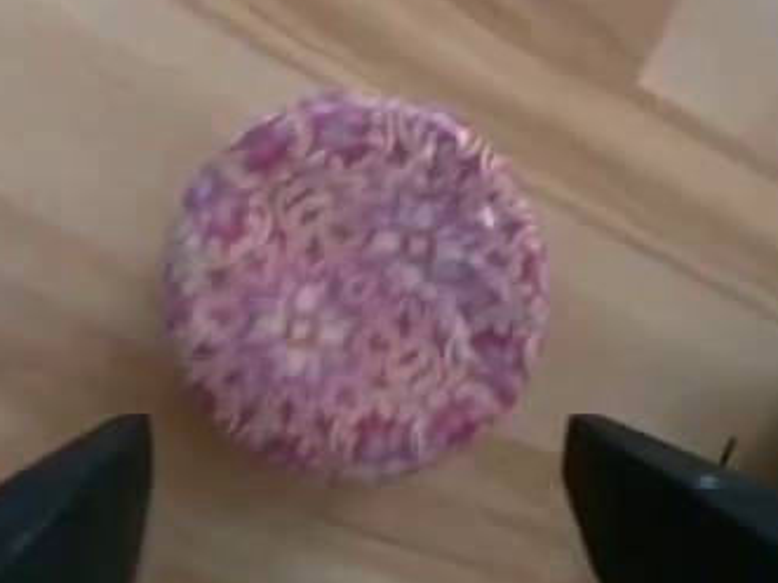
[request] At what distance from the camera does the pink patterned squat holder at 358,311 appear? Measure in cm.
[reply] Measured from the camera, the pink patterned squat holder at 358,311 is 11.6 cm away.
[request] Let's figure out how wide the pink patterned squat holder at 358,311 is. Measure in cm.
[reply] Width-wise, the pink patterned squat holder at 358,311 comes in at 5.8 cm.
